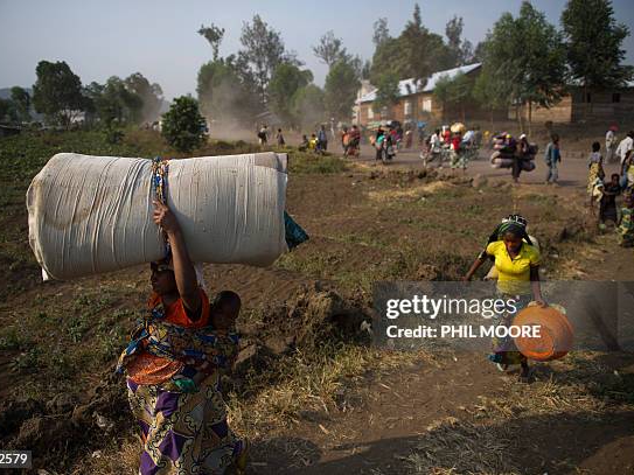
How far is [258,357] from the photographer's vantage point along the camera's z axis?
13.3 ft

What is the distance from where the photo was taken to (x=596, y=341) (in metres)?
4.92

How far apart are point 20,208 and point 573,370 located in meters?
11.5

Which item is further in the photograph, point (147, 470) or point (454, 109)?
point (454, 109)

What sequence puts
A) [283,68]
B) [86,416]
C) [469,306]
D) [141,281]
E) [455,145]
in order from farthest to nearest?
[283,68] > [455,145] > [141,281] > [469,306] > [86,416]

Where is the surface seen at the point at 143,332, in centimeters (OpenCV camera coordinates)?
(-94, 51, 242)

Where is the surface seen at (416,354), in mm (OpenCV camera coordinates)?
(988, 1164, 4497)

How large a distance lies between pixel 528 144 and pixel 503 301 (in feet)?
38.5

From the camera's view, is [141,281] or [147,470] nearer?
[147,470]

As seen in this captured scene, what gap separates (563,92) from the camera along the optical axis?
26902mm

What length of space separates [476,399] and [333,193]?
32.1ft

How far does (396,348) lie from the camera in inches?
181

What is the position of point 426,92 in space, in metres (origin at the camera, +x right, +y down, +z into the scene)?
(9.63, -12.72, 39.67)

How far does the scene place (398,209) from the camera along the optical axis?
1076 centimetres

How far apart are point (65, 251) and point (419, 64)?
5504 cm

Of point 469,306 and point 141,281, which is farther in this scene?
point 141,281

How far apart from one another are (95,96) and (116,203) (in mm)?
56945

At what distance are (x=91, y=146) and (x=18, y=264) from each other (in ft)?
67.7

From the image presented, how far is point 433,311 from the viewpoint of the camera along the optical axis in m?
5.48

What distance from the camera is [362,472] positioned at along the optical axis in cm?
297

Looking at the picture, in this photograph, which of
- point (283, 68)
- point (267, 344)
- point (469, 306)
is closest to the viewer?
point (267, 344)

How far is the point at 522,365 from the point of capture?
4.05m

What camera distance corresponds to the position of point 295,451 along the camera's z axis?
314 centimetres
